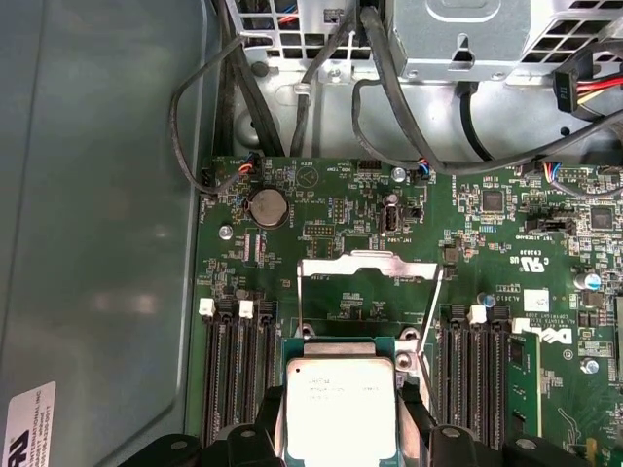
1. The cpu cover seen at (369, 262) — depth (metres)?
0.160 m.
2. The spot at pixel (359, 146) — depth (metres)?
0.232 m.
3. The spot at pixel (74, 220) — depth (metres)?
0.115 m.
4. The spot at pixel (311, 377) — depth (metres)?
0.150 m.
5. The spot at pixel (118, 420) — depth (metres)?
0.143 m.
